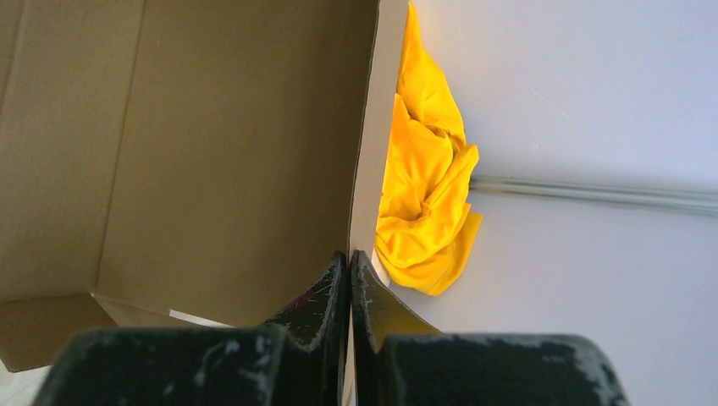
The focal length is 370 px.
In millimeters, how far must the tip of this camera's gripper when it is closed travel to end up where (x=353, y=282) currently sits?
42

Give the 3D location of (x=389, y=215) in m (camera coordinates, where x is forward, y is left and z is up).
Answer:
(0.598, -0.050, -0.016)

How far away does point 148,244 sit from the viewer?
0.781ft

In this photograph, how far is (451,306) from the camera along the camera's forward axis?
707 mm

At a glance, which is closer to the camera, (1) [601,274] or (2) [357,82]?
(2) [357,82]

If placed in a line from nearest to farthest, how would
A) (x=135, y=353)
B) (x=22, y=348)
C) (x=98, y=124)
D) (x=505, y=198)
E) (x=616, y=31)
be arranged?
1. (x=135, y=353)
2. (x=22, y=348)
3. (x=98, y=124)
4. (x=616, y=31)
5. (x=505, y=198)

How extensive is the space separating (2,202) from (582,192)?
2.809ft

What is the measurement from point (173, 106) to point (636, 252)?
0.77 metres

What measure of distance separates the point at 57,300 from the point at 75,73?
138 millimetres

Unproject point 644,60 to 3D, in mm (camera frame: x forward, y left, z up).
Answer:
(531, -420, 213)

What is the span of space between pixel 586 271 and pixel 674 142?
0.26 m

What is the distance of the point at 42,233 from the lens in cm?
21.5

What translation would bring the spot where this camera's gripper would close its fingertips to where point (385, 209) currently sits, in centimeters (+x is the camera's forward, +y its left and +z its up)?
(44.2, -4.6, 1.4)

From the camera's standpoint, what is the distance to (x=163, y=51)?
233 mm

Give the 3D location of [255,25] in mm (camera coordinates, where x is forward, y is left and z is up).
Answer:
(223, 64, 110)

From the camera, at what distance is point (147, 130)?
23.7 centimetres

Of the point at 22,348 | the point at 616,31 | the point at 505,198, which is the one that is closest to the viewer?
the point at 22,348

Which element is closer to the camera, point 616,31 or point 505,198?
point 616,31

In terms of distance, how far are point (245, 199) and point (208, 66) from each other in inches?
3.46

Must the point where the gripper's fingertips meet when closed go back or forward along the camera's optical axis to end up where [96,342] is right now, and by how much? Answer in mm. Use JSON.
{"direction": "back", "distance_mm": 116}

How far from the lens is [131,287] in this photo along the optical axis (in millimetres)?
240

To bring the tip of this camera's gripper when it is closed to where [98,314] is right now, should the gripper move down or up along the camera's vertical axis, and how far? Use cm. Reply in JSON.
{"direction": "down", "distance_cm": 4.9}

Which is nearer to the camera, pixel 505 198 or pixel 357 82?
pixel 357 82

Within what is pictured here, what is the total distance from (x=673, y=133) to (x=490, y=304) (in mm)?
421

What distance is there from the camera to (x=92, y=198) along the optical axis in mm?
234

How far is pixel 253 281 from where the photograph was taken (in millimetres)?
220

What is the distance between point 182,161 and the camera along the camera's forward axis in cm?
23.3
